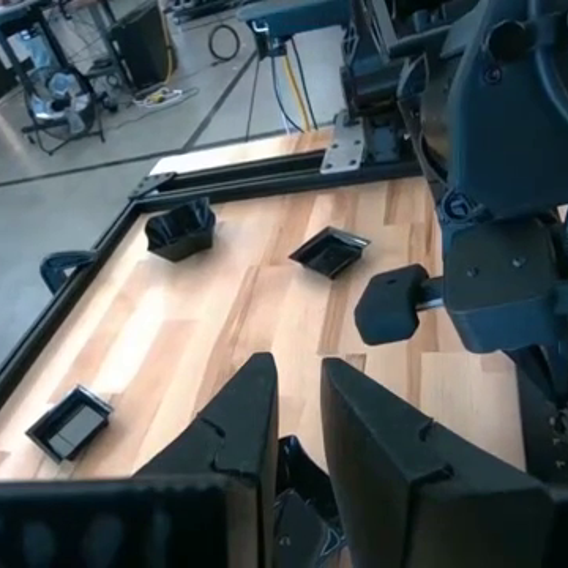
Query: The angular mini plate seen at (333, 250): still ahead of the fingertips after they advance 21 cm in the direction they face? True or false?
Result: True.
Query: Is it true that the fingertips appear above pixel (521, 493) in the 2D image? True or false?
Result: True.
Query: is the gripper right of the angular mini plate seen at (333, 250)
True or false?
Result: False.
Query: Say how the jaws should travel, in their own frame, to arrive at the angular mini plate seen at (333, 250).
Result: Right 7.0 cm; down 8.9 cm; forward 41.8 cm.
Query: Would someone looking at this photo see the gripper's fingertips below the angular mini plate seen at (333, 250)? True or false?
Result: True.
